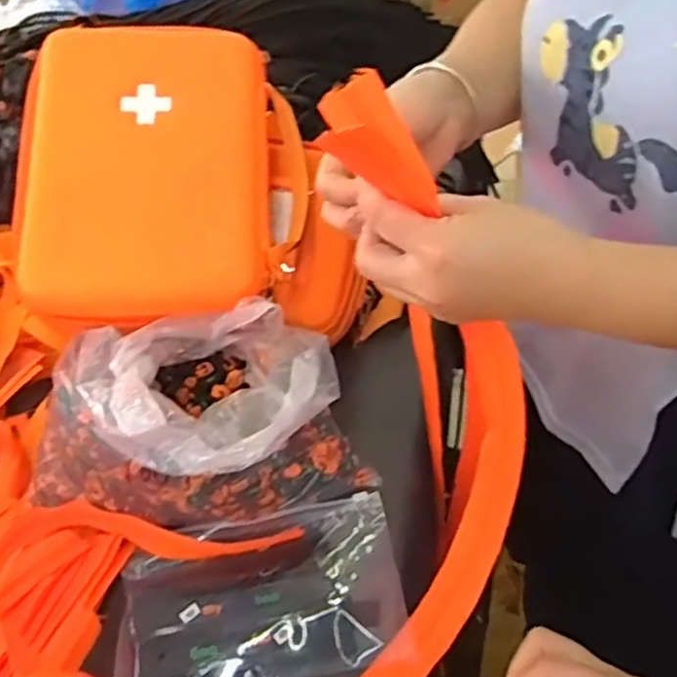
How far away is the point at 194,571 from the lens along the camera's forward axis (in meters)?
0.523

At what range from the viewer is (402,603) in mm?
483

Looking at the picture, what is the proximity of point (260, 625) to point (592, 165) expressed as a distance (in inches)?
14.73

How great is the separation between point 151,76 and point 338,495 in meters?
0.376

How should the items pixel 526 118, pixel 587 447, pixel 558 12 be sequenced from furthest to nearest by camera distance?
pixel 587 447
pixel 526 118
pixel 558 12

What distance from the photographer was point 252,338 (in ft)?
1.795

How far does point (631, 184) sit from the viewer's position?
430 millimetres

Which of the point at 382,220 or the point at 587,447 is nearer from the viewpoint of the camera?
the point at 382,220

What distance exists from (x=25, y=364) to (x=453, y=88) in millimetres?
472

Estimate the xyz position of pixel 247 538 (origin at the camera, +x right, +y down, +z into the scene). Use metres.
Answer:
(-0.068, 0.150, 0.528)

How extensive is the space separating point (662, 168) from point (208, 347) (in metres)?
0.331

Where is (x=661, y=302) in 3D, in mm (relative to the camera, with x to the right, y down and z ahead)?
(155, -17, 342)

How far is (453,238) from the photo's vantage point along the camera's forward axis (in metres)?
0.357

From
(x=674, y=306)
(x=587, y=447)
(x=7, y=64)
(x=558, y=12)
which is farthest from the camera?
(x=7, y=64)

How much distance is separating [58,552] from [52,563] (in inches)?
0.41

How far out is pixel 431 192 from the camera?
1.219 ft

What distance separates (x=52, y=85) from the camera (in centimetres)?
58.6

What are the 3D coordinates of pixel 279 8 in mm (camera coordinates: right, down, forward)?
(-88, -491, 1086)

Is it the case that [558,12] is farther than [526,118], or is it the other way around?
[526,118]

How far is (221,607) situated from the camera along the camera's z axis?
49.0 centimetres

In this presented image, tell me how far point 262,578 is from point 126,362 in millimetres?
180

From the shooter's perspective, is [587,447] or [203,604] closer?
[203,604]

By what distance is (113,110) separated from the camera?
58.7cm
